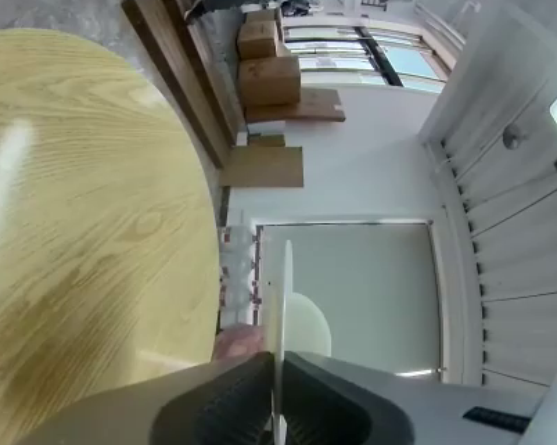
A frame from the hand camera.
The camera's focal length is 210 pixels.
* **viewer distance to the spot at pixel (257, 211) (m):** 2.36
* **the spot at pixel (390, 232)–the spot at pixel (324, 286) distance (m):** 1.01
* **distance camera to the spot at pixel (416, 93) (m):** 2.93
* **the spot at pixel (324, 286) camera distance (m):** 2.11
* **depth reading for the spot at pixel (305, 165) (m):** 2.52
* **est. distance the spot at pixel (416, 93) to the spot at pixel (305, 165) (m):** 2.52
